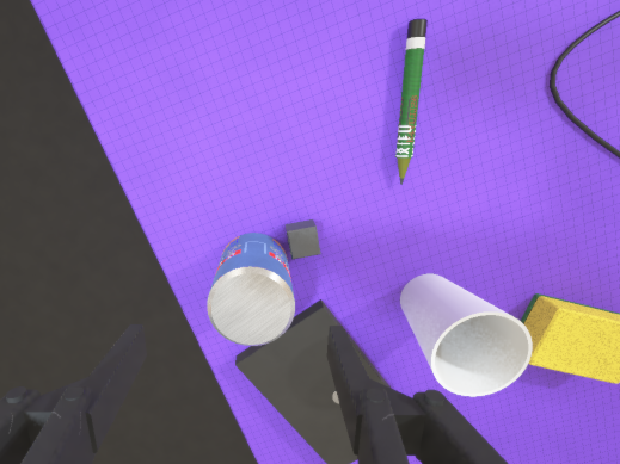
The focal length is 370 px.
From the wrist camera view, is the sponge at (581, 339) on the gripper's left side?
No
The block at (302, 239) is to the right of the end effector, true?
Yes
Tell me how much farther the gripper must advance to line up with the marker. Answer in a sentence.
I'd say 25.3 centimeters.
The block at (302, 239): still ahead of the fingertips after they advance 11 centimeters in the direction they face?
Yes
